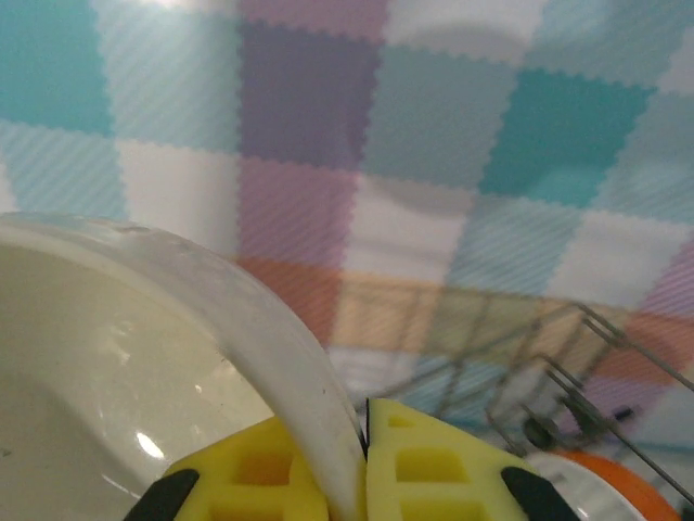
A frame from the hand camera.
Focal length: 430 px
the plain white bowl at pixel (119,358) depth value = 12 cm
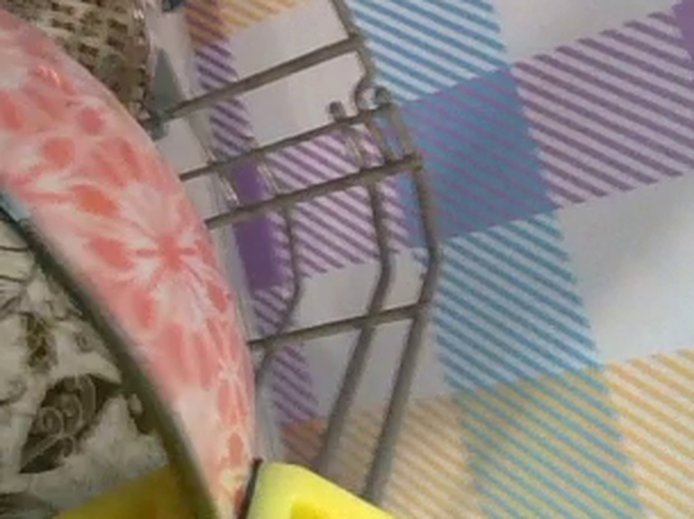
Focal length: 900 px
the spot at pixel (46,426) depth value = 14 cm
